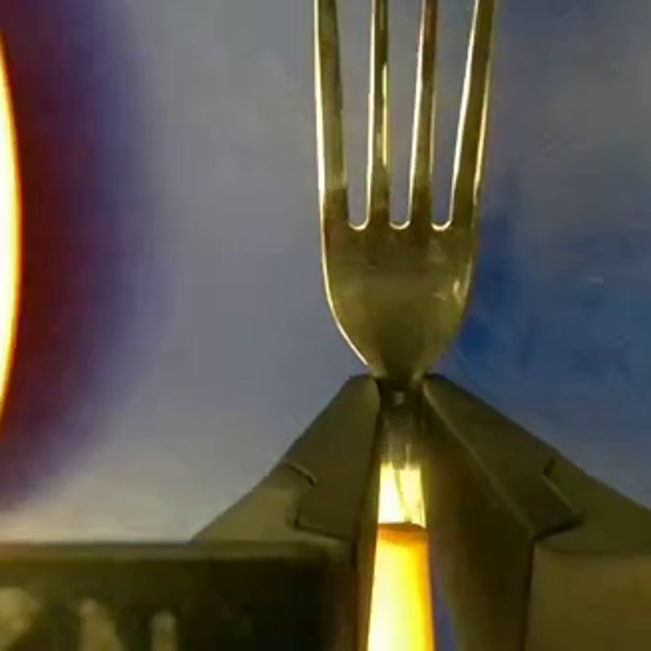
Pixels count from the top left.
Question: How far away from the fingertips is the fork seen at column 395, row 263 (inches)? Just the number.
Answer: 1.0

